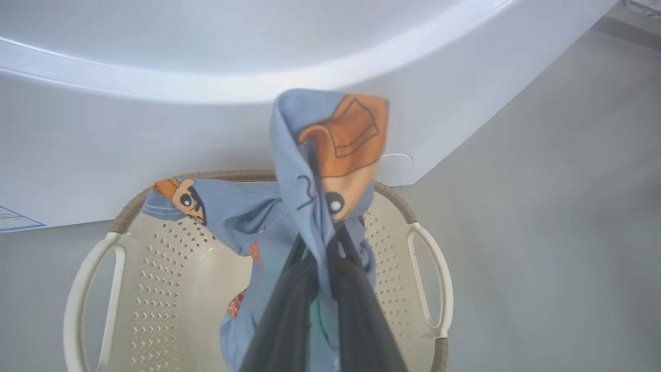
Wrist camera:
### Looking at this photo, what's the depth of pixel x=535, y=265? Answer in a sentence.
The picture puts pixel x=535, y=265 at a depth of 457 millimetres.

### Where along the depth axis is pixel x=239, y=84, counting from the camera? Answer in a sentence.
The distance from the camera to pixel x=239, y=84 is 180 millimetres.

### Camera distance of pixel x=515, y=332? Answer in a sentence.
Pixel x=515, y=332 sits 387 millimetres from the camera.

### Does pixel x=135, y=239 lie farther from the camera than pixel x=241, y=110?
Yep

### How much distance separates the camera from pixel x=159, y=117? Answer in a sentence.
Pixel x=159, y=117 sits 177 millimetres from the camera.

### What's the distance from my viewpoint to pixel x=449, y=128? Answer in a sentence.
The picture puts pixel x=449, y=128 at a depth of 296 millimetres.

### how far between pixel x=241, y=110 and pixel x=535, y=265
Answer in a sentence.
Measured point to point, pixel x=241, y=110 and pixel x=535, y=265 are 559 millimetres apart.

